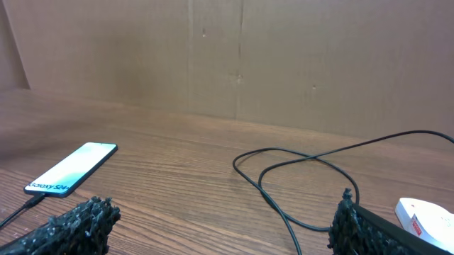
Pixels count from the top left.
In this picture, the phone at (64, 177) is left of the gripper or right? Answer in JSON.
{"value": "left"}
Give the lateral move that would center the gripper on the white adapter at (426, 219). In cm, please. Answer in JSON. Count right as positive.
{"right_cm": 25.1}
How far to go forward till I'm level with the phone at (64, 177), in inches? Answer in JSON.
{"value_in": 9.7}
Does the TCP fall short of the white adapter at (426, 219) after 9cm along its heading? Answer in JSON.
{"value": true}
